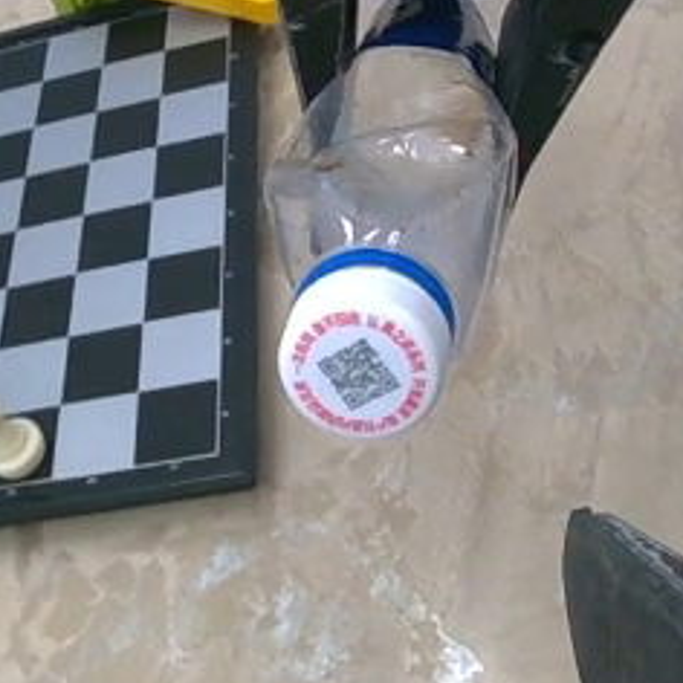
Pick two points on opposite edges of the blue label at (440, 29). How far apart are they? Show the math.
True span: about 2.9 cm
Opposite edges: (382, 12), (490, 45)
Span in pixels = sqrt((490 - 382)^2 + (45 - 12)^2) = 113 px
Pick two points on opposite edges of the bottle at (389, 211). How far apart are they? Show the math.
True span: about 5.0 cm
Opposite edges: (268, 178), (497, 242)
Span in pixels = sqrt((497 - 268)^2 + (242 - 178)^2) = 238 px
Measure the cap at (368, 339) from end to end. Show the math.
True span: about 3.3 cm
Opposite edges: (342, 432), (393, 254)
Span in pixels = sqrt((393 - 342)^2 + (432 - 254)^2) = 185 px
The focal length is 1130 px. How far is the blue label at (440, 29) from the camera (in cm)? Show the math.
Distance from the camera = focal length * true span / span in pixels = 1130 * 2.9 / 113 = 29.0 cm
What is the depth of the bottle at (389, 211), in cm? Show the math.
Distance from the camera = focal length * true span / span in pixels = 1130 * 5.0 / 238 = 23.7 cm
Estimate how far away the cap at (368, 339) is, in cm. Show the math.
Distance from the camera = focal length * true span / span in pixels = 1130 * 3.3 / 185 = 20.2 cm
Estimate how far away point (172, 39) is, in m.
0.60
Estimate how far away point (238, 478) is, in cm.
43.4
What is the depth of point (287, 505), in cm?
44.4
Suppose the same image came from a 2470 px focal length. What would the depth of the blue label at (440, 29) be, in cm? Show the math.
Distance from the camera = focal length * true span / span in pixels = 2470 * 2.9 / 113 = 63.4 cm
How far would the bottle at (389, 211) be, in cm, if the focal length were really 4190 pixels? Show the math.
Distance from the camera = focal length * true span / span in pixels = 4190 * 5.0 / 238 = 88.0 cm
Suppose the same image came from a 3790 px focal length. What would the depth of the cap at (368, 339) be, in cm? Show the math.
Distance from the camera = focal length * true span / span in pixels = 3790 * 3.3 / 185 = 67.6 cm
